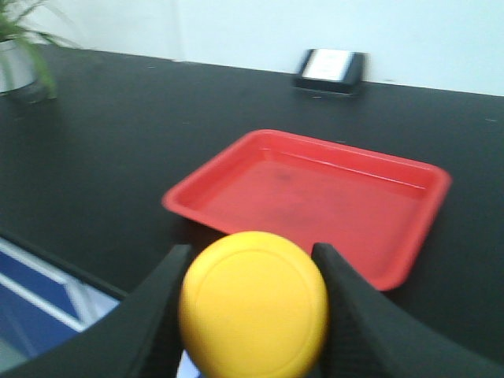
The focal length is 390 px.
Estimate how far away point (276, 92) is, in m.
0.94
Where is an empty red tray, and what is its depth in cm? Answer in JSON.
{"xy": [315, 198], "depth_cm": 56.8}
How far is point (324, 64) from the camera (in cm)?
92.8
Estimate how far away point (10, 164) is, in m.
0.74
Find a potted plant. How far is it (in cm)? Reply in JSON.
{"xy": [16, 47], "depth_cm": 103.8}
